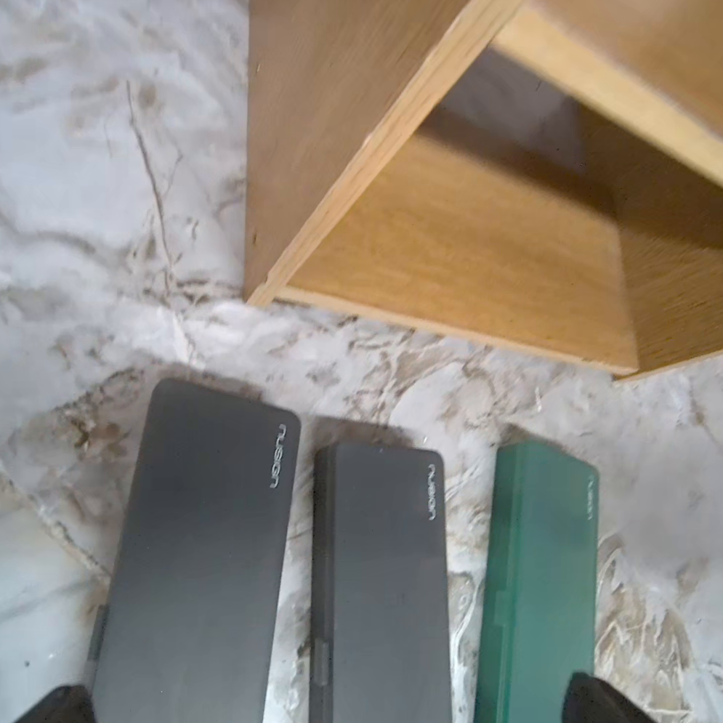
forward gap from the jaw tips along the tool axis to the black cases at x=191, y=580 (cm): 8.8
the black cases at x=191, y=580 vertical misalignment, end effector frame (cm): down by 5.2
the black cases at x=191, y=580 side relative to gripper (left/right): left
